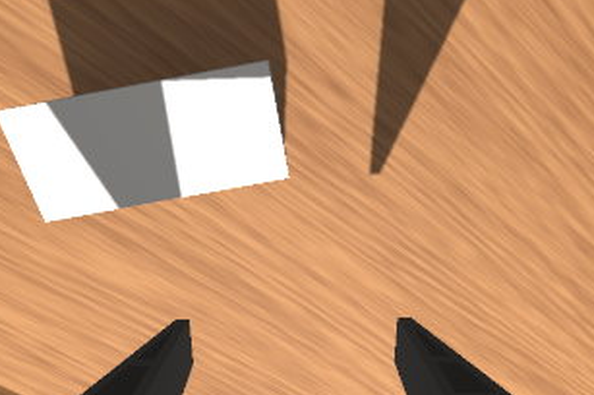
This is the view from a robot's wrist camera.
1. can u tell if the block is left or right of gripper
Left.
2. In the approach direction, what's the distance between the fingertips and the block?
0.9 cm.
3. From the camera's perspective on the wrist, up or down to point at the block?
Up.
